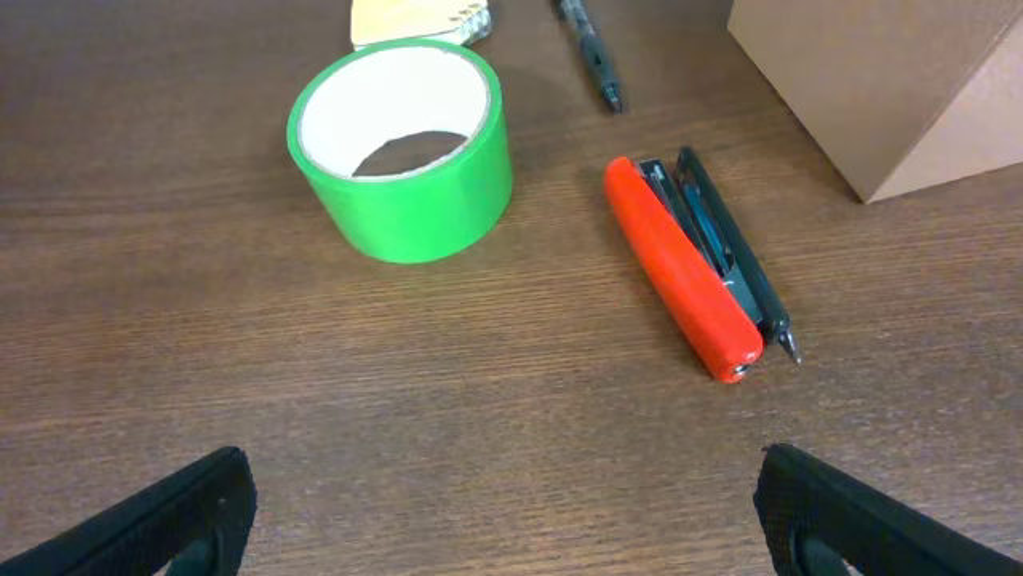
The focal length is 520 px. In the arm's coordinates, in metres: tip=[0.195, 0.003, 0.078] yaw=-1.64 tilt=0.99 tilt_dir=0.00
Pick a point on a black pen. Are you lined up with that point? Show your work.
Black pen: at (736, 248)
Where the gripper would land, going straight down: (537, 527)
Error right in the picture ≈ 0.079 m
Error up in the picture ≈ 0.098 m
Picture right, in the arm's axes = (cos(yaw), sin(yaw)) = (cos(-1.64), sin(-1.64)) = (-0.069, -0.998)
Picture up, in the arm's axes = (-sin(yaw), cos(yaw)) = (0.998, -0.069)
Move = error right × picture right + error up × picture up = 0.079 × (-0.069, -0.998) + 0.098 × (0.998, -0.069) = (0.092, -0.086) m
New position = tip + move = (0.195, 0.003) + (0.092, -0.086) = (0.287, -0.083) m
Length of the move = √(0.092² + (-0.086)²) = 0.126 m
Lined up (within 0.02 m)? 0.126 ≥ 0.02, so no
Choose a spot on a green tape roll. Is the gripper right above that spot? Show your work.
Green tape roll: at (405, 148)
Where the gripper would land, going straight down: (537, 527)
Error right in the picture ≈ -0.067 m
Error up in the picture ≈ 0.179 m
Picture right, in the arm's axes = (cos(yaw), sin(yaw)) = (cos(-1.64), sin(-1.64)) = (-0.069, -0.998)
Picture up, in the arm's axes = (-sin(yaw), cos(yaw)) = (0.998, -0.069)
Move = error right × picture right + error up × picture up = -0.067 × (-0.069, -0.998) + 0.179 × (0.998, -0.069) = (0.183, 0.055) m
New position = tip + move = (0.195, 0.003) + (0.183, 0.055) = (0.378, 0.058) m
Length of the move = √(0.183² + 0.055²) = 0.191 m
Lined up (within 0.02 m)? 0.191 ≥ 0.02, so no
